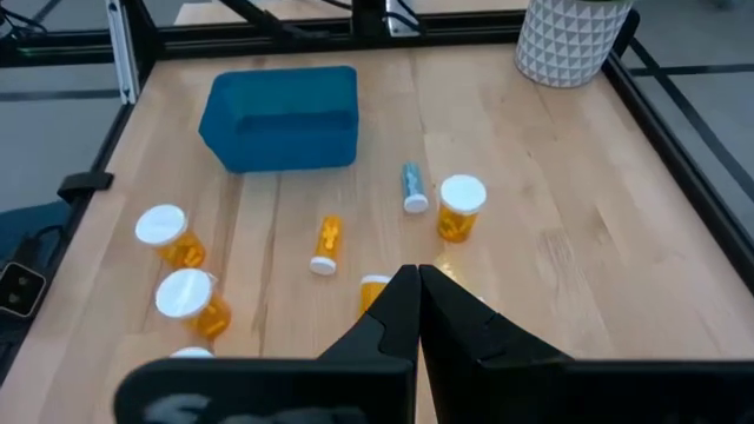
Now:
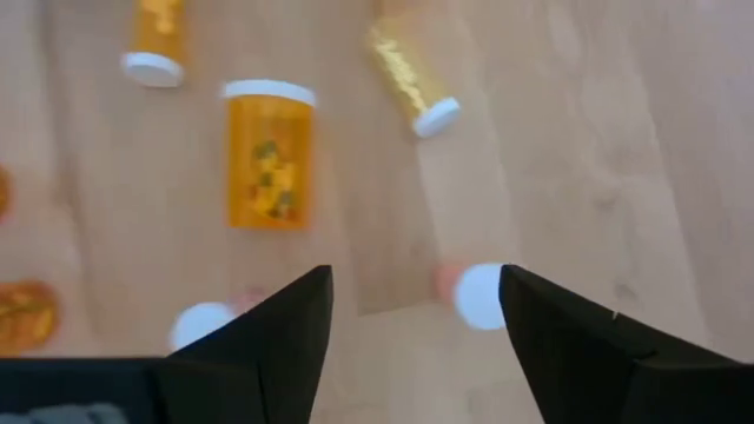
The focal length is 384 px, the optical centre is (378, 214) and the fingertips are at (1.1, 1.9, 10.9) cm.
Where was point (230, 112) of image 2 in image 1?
[362, 289]
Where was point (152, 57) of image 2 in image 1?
[322, 259]
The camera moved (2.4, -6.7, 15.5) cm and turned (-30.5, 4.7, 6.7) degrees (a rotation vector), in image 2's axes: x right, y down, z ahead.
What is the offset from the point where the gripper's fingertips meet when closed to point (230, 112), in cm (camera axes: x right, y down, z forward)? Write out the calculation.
Same point in image 1: (362, 289)
Lens distortion: small
Corrected for the turn = (362, 289) rotated by (30.5, -4.7, -6.7) degrees = (325, 82)
Parallax in x = 325 - 230 = 95 px
Pixels from centre = 325 - 378 = -53 px
Depth = (focal length * move right - pixels from centre * move ahead) / parallax = (384 * 2.4 - (-53) * 15.5) / 95 = (921.6 - (-821.5)) / 95 = 1743.1 / 95 = 18.3 cm
Right of the camera = (x - centre x) * depth / focal length = (230 - 378) * 18.3 / 384 = -7.1 cm
Down from the camera = (y - centre y) * depth / focal length = (112 - 214) * 18.3 / 384 = -4.9 cm
From the fingertips = (right, down, depth) - fingertips = (-7.1, -4.9, 18.3) - (1.1, 1.9, 10.9) = (-8.2, -6.8, 7.4) cm
Would closing now pinch that exact spot? no
